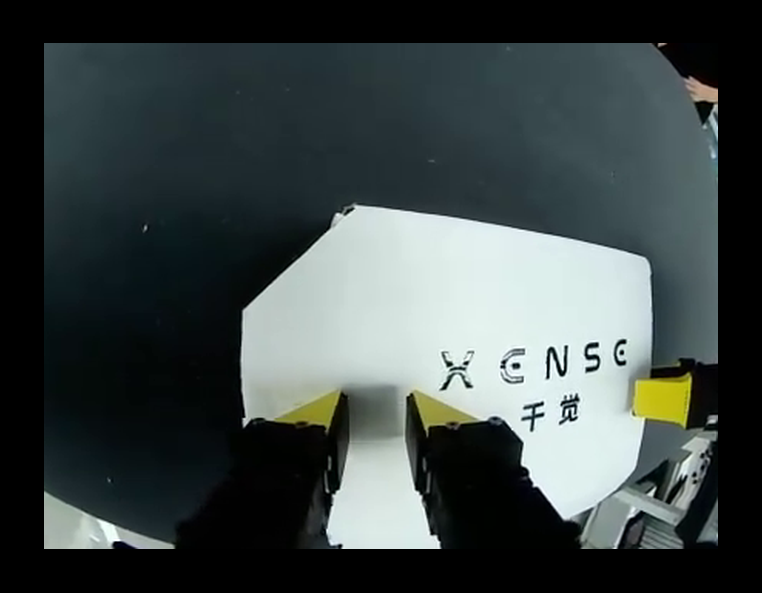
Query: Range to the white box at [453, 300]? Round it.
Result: The camera is separated from the white box at [453, 300] by 0.12 m.
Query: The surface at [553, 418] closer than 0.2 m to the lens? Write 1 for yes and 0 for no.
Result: 1
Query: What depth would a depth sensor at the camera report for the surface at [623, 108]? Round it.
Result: From the lens, the surface at [623, 108] is about 0.22 m away.
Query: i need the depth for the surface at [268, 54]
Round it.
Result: In this image, the depth of the surface at [268, 54] is roughly 0.14 m.
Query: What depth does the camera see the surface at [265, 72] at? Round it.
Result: The surface at [265, 72] appears at a camera distance of 0.14 m.
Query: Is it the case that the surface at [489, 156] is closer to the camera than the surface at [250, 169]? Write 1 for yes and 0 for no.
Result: 0
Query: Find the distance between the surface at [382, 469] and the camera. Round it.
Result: The surface at [382, 469] lies at roughly 0.11 m from the camera.
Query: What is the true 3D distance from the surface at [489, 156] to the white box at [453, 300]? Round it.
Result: The actual distance between the surface at [489, 156] and the white box at [453, 300] is close to 0.11 m.
